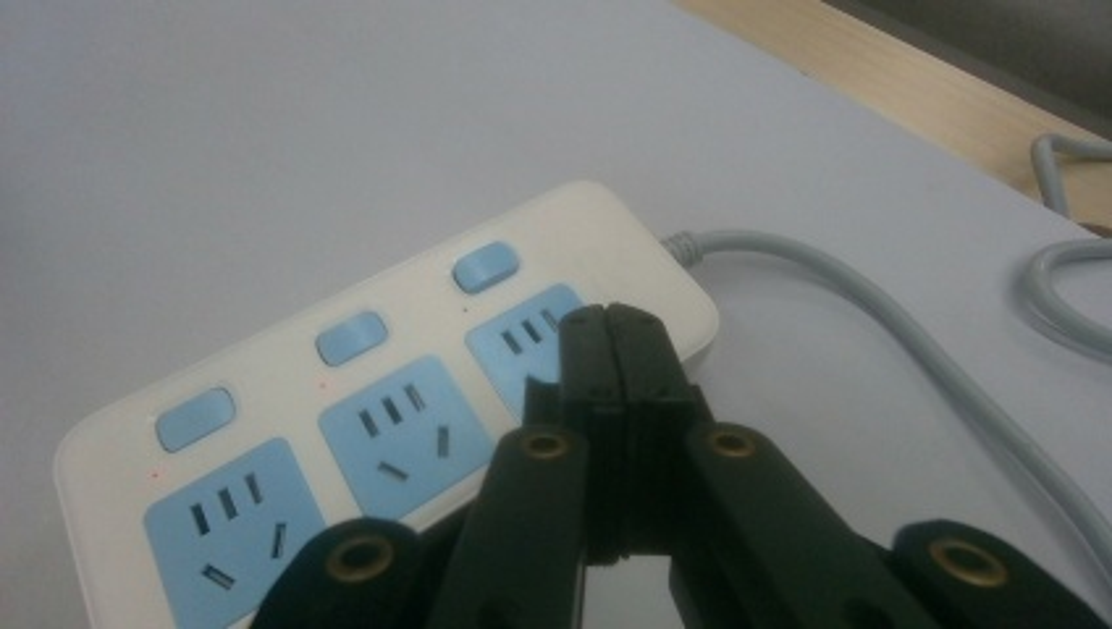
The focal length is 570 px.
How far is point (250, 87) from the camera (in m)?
0.24
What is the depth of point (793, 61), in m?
0.29
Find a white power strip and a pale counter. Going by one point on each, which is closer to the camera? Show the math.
White power strip: at (263, 404), depth ≈ 14.5 cm
Pale counter: at (263, 145), depth ≈ 22.9 cm
Depths: 14.5 < 22.9
Answer: white power strip
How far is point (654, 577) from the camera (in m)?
0.16
